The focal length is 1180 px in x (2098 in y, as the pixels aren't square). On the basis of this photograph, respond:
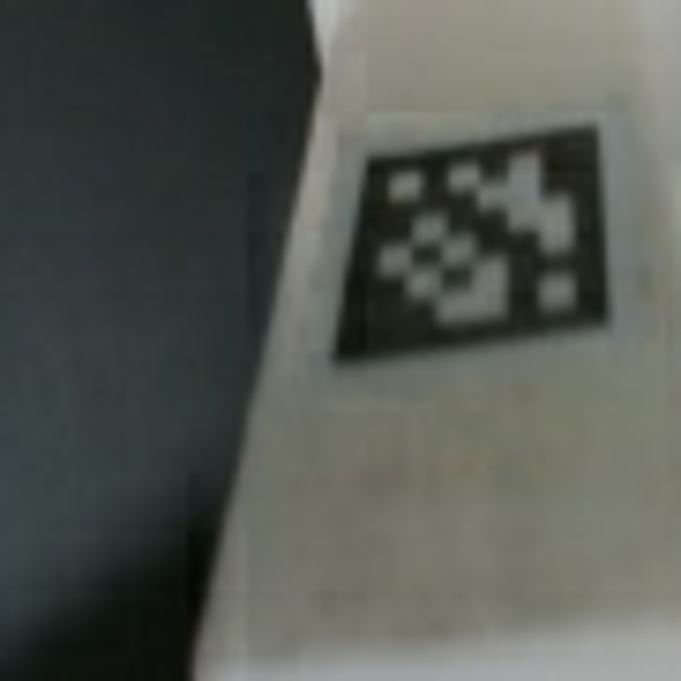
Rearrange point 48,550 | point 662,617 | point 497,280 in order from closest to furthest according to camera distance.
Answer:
point 662,617, point 497,280, point 48,550

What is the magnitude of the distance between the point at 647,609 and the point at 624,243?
27 millimetres

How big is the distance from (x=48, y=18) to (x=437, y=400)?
9.3 centimetres

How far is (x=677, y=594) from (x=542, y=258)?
2.7 centimetres

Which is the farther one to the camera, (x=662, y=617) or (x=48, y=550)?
(x=48, y=550)

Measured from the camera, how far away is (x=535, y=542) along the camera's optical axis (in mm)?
74

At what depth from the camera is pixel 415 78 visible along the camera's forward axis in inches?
4.51

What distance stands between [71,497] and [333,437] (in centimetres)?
10.5

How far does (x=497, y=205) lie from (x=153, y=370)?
3.37 inches

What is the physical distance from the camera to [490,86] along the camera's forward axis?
11.1 centimetres

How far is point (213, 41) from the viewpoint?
0.158 m

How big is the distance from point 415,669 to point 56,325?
11.2 cm

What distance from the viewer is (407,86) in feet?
0.373

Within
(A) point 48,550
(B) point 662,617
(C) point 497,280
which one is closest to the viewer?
(B) point 662,617

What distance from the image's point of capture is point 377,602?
74 mm

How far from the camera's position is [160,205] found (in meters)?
0.166

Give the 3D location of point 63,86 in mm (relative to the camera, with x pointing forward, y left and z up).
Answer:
(163, 37, 19)

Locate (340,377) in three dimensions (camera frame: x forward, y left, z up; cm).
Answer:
(8.8, 0.0, -0.2)

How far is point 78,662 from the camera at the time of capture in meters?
0.189

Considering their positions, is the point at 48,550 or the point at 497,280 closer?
the point at 497,280

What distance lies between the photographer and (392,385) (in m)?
0.086

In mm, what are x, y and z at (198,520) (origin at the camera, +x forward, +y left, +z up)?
(179, 21, -15)
